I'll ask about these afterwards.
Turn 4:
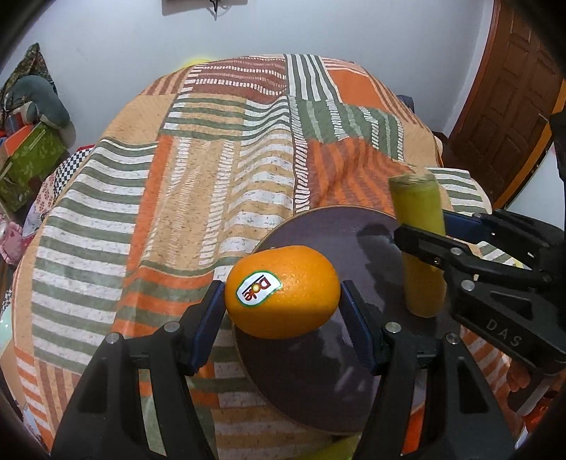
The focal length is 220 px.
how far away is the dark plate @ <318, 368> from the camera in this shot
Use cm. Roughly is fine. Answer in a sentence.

That's 13 cm.

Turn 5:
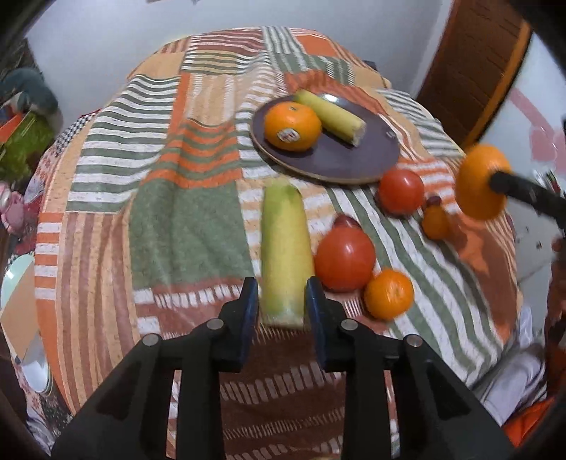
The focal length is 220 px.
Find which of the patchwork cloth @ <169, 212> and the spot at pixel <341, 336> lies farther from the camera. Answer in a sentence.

The patchwork cloth @ <169, 212> is further.

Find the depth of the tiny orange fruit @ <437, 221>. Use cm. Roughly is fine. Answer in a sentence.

The tiny orange fruit @ <437, 221> sits about 17 cm away.

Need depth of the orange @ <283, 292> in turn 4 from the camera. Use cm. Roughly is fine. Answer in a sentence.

I'd say 9 cm.

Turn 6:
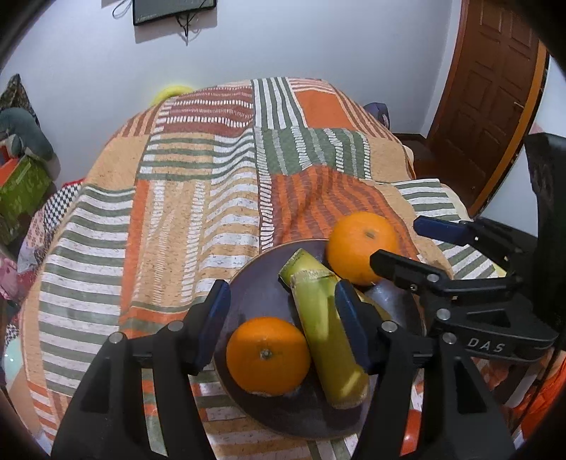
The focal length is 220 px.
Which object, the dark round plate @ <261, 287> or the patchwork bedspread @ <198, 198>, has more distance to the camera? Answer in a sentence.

That's the patchwork bedspread.

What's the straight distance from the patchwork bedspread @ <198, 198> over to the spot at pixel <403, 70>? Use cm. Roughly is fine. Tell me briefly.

Approximately 178 cm.

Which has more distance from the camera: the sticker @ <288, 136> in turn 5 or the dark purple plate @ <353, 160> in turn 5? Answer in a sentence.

I think the dark purple plate.

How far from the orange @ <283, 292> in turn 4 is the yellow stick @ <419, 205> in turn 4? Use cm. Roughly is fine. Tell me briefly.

Approximately 10 cm.

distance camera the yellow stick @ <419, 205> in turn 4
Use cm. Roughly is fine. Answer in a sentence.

The camera is 12 cm from the yellow stick @ <419, 205> in turn 4.

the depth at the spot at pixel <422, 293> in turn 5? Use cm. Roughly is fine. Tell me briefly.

Approximately 15 cm.

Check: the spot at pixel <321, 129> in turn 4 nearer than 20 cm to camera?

no

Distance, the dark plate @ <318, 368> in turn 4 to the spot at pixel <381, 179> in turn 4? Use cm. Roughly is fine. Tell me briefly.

Best guess: 23 cm.

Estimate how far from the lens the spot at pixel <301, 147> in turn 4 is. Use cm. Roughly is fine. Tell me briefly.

About 26 cm from the camera.

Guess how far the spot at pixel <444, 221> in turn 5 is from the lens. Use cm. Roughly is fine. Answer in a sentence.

The spot at pixel <444, 221> in turn 5 sits about 17 cm away.

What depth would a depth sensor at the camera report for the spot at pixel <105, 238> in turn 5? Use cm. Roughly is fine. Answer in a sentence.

I'd estimate 17 cm.

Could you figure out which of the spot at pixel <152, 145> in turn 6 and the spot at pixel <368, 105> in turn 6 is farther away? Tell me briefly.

Farther: the spot at pixel <368, 105> in turn 6

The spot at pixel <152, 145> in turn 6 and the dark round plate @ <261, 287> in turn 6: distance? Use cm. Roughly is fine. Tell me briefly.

Around 30 cm, point to point.

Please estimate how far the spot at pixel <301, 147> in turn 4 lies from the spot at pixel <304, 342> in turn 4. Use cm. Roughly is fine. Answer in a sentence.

That's roughly 22 cm.

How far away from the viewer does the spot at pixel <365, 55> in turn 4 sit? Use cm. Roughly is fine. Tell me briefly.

Close to 94 cm.

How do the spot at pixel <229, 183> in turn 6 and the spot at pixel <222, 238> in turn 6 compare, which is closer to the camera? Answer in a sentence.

The spot at pixel <222, 238> in turn 6 is nearer.

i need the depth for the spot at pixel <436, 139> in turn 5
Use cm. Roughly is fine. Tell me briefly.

Depth: 31 cm.

